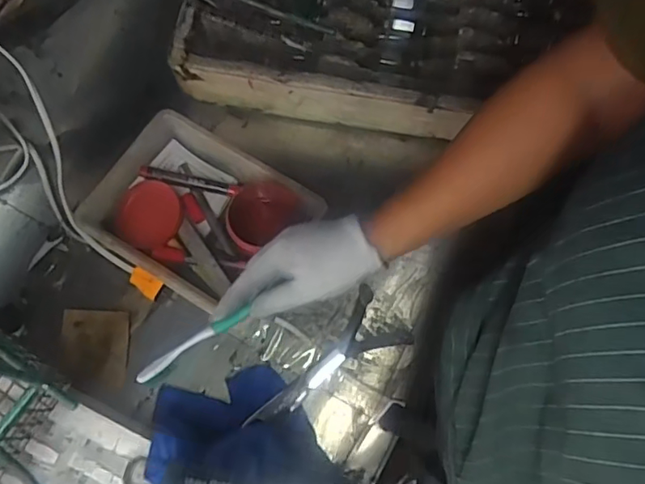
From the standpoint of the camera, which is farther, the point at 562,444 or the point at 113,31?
the point at 113,31

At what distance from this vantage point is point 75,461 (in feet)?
1.85

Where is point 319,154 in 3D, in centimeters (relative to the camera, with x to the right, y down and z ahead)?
(-0.4, -11.8, 76.4)

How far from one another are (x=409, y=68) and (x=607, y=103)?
0.36 meters

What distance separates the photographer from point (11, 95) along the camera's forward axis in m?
0.75

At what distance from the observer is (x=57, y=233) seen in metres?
0.69

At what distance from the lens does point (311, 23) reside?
40.1 centimetres

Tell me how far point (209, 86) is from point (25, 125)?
0.26 meters

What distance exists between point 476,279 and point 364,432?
267mm

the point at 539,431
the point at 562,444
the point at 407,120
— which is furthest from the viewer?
the point at 407,120

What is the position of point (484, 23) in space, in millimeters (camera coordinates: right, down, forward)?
(201, -272, 702)

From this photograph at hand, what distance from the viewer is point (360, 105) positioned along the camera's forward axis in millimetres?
674

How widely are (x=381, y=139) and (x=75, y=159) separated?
392 mm

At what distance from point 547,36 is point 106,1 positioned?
59.0 cm

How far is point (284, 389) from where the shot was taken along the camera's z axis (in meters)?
0.64

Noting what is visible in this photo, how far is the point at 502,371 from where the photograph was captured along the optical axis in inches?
12.73

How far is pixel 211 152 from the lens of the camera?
2.227 ft

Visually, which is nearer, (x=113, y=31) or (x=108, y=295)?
(x=108, y=295)

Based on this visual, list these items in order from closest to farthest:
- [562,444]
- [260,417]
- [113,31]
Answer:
[562,444] → [260,417] → [113,31]

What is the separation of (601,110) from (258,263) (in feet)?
0.89

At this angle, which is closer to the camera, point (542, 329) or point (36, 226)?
point (542, 329)

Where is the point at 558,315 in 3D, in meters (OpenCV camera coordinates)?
(0.119, 0.037, 0.285)

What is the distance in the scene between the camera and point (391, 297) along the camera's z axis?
2.209ft
